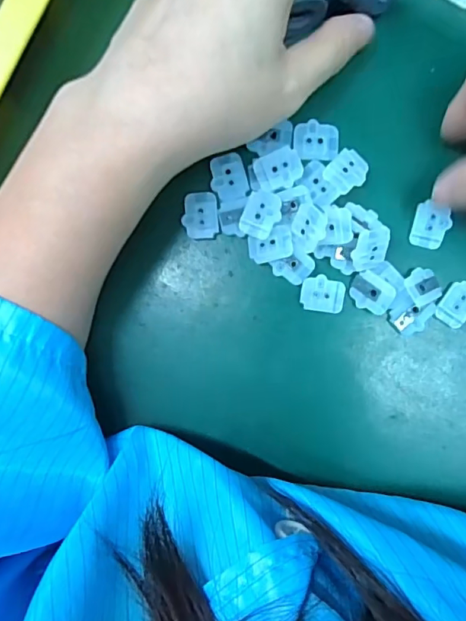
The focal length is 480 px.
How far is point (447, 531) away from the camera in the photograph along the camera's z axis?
19.7 cm

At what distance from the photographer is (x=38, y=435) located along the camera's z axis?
0.204 metres

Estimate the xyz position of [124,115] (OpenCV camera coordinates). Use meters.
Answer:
(-0.039, -0.070, 0.190)

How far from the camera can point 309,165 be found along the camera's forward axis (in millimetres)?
239

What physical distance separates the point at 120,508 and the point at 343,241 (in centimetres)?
15.1

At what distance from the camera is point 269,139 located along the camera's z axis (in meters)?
0.241

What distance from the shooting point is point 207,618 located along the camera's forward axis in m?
0.160

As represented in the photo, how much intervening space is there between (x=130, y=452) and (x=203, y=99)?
0.479ft

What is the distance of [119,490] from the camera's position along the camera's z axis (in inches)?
7.48

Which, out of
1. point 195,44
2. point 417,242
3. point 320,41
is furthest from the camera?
point 417,242

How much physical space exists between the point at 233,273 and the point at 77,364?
0.087m

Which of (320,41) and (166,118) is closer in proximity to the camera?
(166,118)

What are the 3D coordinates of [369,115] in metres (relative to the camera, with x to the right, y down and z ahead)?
(0.067, -0.093, 0.242)

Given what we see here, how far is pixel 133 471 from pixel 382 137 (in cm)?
19.7

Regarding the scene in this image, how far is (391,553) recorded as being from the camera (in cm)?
16.0

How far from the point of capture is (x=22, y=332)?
19.5 cm

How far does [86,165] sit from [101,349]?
9.2 cm

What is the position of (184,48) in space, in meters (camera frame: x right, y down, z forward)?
(-0.016, -0.092, 0.187)

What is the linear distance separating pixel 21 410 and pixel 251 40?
16.7cm

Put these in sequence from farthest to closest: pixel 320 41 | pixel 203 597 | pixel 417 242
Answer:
pixel 417 242 > pixel 320 41 > pixel 203 597

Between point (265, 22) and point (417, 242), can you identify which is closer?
point (265, 22)

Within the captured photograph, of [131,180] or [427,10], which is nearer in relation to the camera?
[131,180]

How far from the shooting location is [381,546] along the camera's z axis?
16.3 centimetres
